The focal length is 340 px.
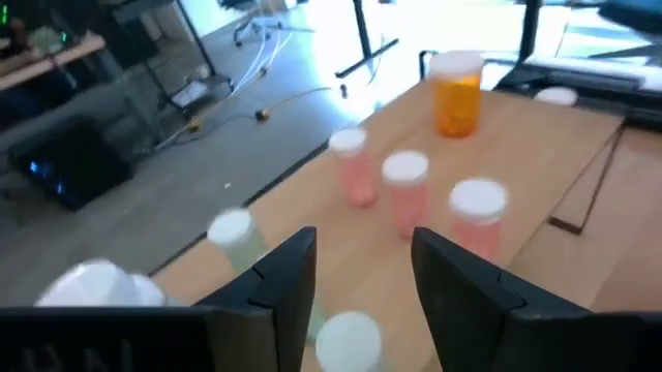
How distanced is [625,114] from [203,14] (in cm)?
450.3

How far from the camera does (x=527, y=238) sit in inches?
8.29

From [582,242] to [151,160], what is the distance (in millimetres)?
2733

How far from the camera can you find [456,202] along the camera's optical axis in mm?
167

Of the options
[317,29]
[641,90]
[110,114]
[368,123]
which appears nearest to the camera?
[368,123]

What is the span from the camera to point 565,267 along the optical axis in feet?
1.113

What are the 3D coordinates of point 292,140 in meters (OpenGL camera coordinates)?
(-0.281, 0.330, -2.251)

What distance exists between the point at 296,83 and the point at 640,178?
2.776 m

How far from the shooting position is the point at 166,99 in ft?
9.754

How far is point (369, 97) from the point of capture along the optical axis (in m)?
2.453

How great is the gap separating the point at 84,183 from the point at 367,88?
2.131 meters

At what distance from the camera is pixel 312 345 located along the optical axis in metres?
0.195

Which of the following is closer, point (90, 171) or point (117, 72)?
point (90, 171)

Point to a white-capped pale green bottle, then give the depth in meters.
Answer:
(347,339), 0.131 meters

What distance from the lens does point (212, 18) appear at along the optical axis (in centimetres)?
406.4

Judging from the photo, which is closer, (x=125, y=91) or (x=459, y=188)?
(x=459, y=188)

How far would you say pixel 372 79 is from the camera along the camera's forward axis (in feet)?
8.658

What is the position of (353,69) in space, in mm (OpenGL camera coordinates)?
(159, 990, -2771)
